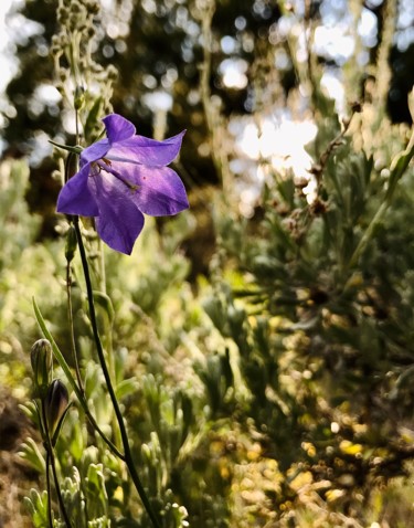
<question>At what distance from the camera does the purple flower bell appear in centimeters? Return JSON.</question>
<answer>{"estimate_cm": 27.3}</answer>
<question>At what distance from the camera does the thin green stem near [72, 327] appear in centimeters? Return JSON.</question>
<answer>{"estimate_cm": 25.4}</answer>
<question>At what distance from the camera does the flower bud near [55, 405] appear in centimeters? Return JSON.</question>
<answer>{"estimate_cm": 25.3}</answer>
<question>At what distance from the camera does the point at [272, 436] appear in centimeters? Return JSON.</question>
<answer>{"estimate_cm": 36.2}</answer>
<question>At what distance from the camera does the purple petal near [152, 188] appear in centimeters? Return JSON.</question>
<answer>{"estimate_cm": 27.3}</answer>
